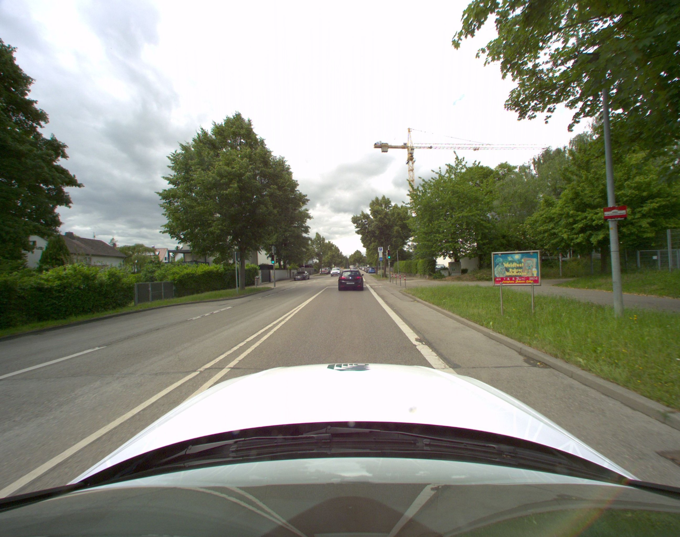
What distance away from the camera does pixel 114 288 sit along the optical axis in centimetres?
1628

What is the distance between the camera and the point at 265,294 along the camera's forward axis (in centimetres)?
1727

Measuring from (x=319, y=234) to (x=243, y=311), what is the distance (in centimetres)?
5416

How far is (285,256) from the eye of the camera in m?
42.3

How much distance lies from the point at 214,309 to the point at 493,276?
36.2 feet

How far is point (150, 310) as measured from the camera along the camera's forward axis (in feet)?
38.8

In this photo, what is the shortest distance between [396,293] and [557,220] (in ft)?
36.2

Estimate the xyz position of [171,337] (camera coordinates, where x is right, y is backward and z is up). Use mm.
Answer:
(-4261, -6244, -1697)

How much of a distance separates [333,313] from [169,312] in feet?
24.1

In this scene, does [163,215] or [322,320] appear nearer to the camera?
[322,320]

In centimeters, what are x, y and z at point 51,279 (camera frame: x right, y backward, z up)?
(-1567, -1361, -64)

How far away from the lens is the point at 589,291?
1284 centimetres

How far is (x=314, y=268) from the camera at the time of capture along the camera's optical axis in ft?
248

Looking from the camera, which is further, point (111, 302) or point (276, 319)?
point (111, 302)

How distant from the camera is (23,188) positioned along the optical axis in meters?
9.24

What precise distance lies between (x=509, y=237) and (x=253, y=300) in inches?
911

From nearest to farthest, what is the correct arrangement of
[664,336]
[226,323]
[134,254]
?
[664,336], [226,323], [134,254]

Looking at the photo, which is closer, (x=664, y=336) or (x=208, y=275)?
(x=664, y=336)

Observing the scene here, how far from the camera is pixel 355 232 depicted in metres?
33.5

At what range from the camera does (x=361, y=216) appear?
110ft

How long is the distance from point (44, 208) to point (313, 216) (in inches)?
1401

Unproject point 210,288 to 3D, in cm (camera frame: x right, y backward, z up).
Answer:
(-1323, -2509, -209)

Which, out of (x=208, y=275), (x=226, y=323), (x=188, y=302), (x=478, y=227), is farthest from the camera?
(x=208, y=275)
